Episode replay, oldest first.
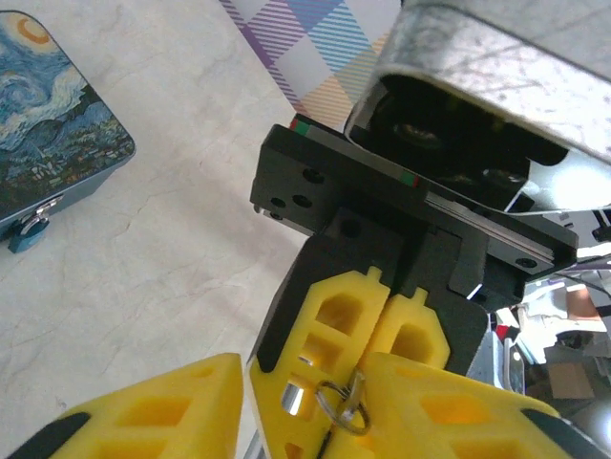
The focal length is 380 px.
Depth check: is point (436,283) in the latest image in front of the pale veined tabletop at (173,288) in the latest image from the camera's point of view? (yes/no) yes
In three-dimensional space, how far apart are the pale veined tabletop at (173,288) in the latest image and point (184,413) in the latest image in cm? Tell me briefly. Best guess: 32.5 cm.
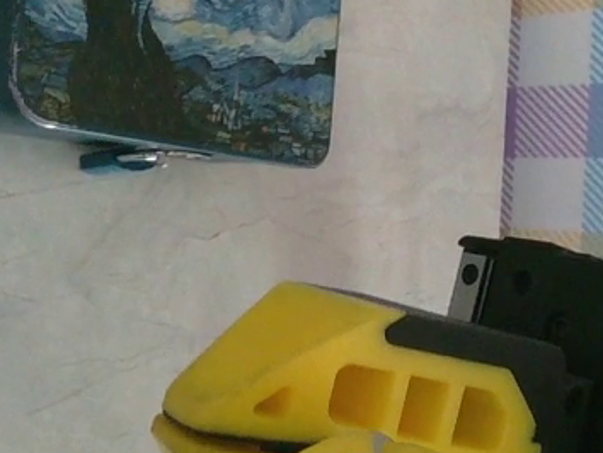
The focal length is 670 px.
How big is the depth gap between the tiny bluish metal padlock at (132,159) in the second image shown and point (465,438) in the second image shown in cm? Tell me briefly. 18.9 cm farther.
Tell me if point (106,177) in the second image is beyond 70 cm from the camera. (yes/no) no
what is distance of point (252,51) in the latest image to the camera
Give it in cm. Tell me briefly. Somewhere near 30.6 cm.
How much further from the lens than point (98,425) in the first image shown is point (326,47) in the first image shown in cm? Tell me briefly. by 64.3 cm
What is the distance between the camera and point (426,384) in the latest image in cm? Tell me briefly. That's 11.6 cm.
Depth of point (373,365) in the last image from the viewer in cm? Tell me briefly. Point (373,365) in the last image sits about 11.1 cm away.
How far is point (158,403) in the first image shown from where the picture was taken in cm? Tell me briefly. Approximately 7.2 cm.
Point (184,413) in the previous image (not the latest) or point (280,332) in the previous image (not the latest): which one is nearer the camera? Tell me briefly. point (184,413) in the previous image (not the latest)
